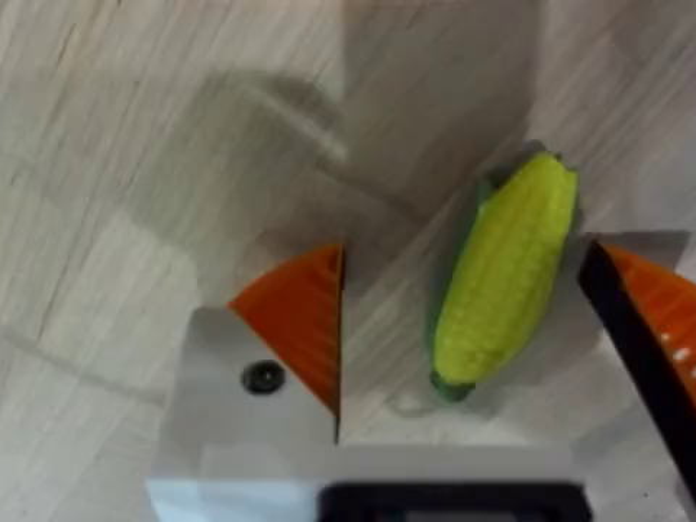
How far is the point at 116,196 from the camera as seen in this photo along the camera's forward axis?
167 mm

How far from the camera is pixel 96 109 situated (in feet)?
0.506

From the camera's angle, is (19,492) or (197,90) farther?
(19,492)

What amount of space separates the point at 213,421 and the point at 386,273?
3.92 inches

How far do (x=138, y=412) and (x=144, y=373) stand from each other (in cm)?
2.0

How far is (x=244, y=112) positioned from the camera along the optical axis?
158 millimetres

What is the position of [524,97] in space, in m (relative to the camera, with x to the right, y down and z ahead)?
(0.054, -0.050, 0.165)

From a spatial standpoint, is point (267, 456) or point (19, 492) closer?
point (267, 456)

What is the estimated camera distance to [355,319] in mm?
195

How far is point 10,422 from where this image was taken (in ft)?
0.669

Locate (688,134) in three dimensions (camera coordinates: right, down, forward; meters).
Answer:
(0.111, -0.041, 0.176)

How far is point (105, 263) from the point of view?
177mm

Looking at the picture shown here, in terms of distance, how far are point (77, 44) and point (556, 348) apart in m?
0.197

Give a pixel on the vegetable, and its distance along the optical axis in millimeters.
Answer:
[503, 276], 167 millimeters

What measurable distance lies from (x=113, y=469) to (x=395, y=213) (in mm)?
160

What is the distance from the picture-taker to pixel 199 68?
5.97 inches

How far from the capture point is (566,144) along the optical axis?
17.3 cm
